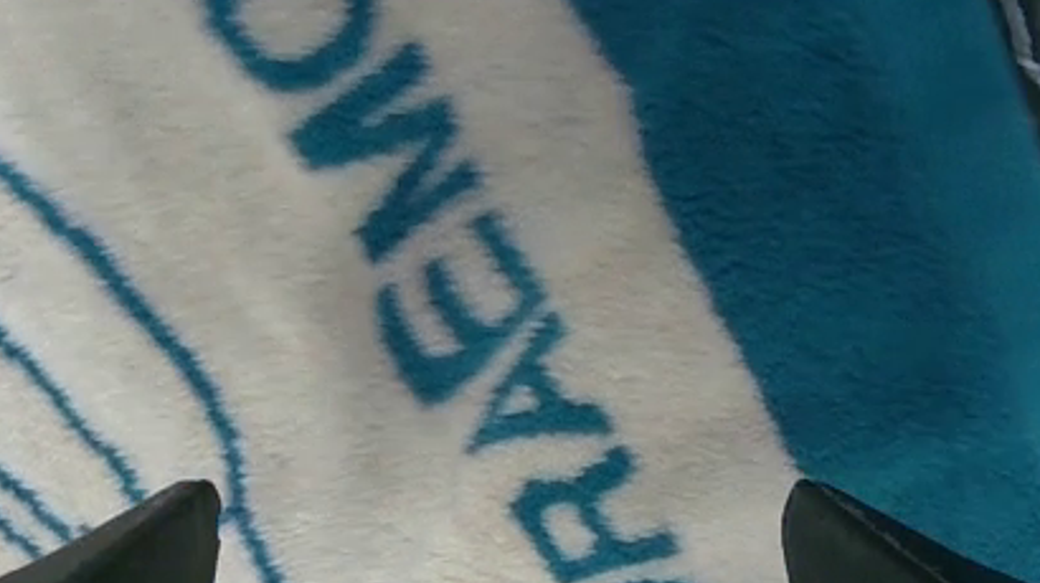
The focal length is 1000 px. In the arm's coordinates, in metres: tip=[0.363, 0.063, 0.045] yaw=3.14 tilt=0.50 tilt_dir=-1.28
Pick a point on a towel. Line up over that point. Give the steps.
Towel: at (495, 166)
Going straight down, the gripper lands at: (528, 417)
Gap right in the image: about -0.005 m
Gap up in the image: about 0.045 m
Image right, in the arm's axes = (cos(yaw), sin(yaw)) = (cos(3.14), sin(3.14)) = (-1.000, 0.002)
Image up, in the arm's axes = (-sin(yaw), cos(yaw)) = (-0.002, -1.000)
Move = gap right * image right + gap up * image up = -0.005 * (-1.000, 0.002) + 0.045 * (-0.002, -1.000) = (0.005, -0.045) m
Target = tip + move = (0.363, 0.063) + (0.005, -0.045) = (0.368, 0.018) m
Length of the move = sqrt(0.005^2 + (-0.045)^2) = 0.045 m
Lined up already (within 0.02 m)? 0.045 >= 0.02, so no
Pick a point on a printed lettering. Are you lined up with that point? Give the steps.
Printed lettering: at (554, 495)
Going straight down, the gripper lands at: (528, 417)
Gap right in the image: about 0.005 m
Gap up in the image: about -0.016 m
Image right, in the arm's axes = (cos(yaw), sin(yaw)) = (cos(3.14), sin(3.14)) = (-1.000, 0.002)
Image up, in the arm's axes = (-sin(yaw), cos(yaw)) = (-0.002, -1.000)
Move = gap right * image right + gap up * image up = 0.005 * (-1.000, 0.002) + (-0.016) * (-0.002, -1.000) = (-0.005, 0.016) m
Target = tip + move = (0.363, 0.063) + (-0.005, 0.016) = (0.358, 0.079) m
Length of the move = sqrt((-0.005)^2 + 0.016^2) = 0.017 m
Lined up (within 0.02 m)? 0.017 < 0.02, so yes
